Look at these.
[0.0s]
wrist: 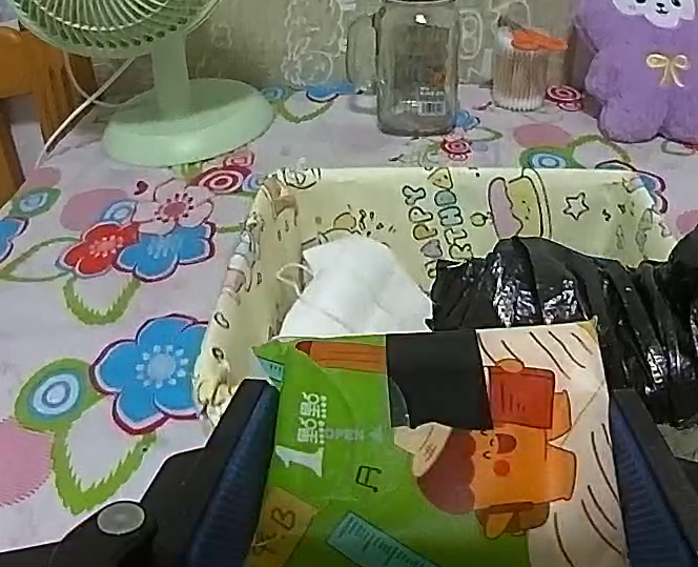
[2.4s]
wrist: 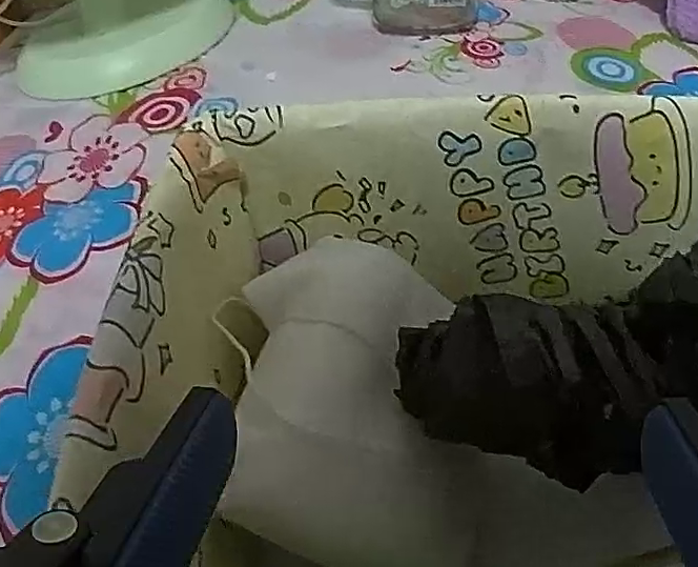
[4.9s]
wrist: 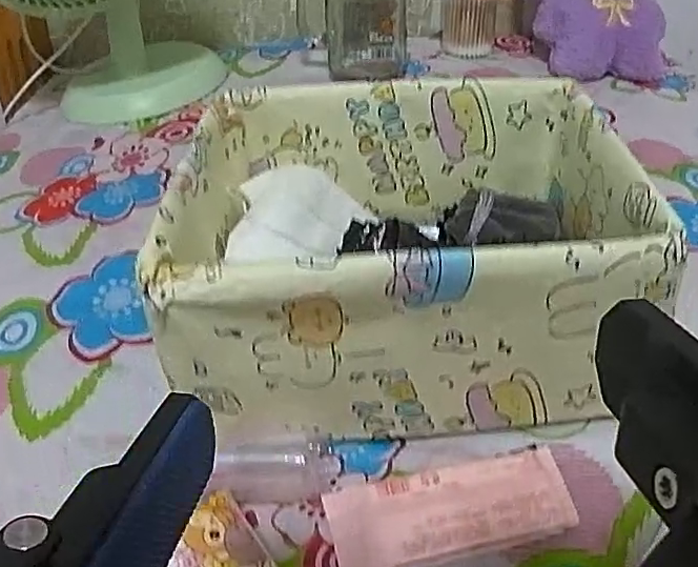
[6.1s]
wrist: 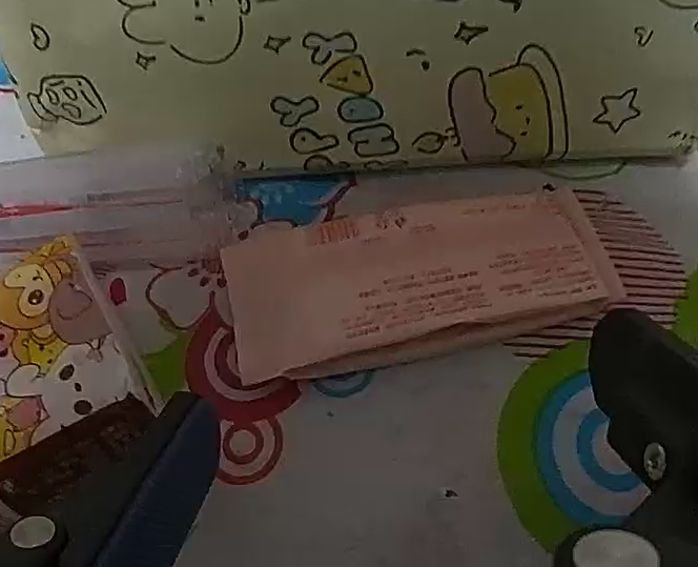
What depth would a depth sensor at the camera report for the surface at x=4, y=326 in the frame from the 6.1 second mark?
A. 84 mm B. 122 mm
B. 122 mm
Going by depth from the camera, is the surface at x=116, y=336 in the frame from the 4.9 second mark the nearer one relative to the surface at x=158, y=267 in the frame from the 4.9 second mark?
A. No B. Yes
A. No
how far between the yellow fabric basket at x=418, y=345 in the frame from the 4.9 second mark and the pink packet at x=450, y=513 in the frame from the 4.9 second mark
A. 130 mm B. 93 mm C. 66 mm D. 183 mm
C. 66 mm
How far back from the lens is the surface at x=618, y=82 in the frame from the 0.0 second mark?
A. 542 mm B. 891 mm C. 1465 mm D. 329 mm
A. 542 mm
